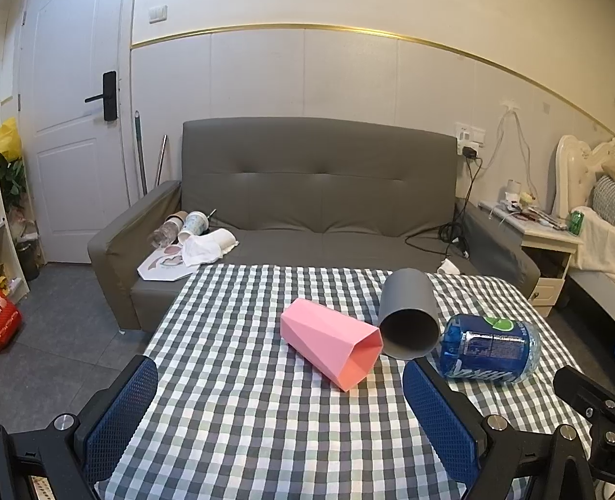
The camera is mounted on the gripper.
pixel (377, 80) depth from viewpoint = 1106 millimeters
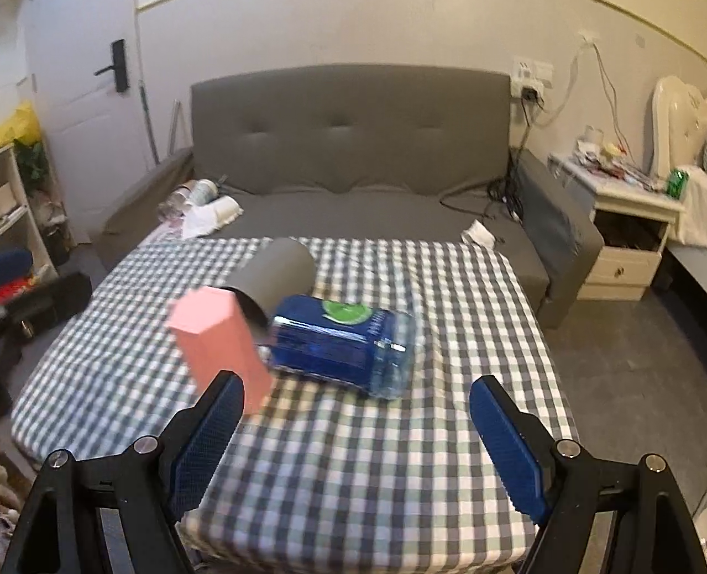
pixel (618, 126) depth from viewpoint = 977 millimeters
